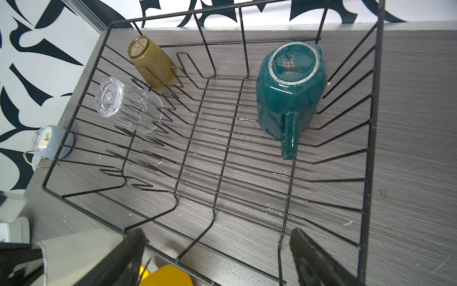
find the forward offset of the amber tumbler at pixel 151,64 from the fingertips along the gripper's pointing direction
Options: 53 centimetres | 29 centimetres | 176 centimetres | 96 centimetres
29 centimetres

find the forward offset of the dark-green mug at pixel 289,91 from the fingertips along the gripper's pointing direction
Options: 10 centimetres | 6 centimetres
10 centimetres

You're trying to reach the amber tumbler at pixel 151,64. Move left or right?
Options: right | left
left

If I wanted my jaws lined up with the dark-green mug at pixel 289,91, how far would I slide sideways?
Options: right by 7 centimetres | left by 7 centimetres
right by 7 centimetres

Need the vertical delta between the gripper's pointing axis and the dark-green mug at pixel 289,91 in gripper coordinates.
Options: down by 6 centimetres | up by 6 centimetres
up by 6 centimetres

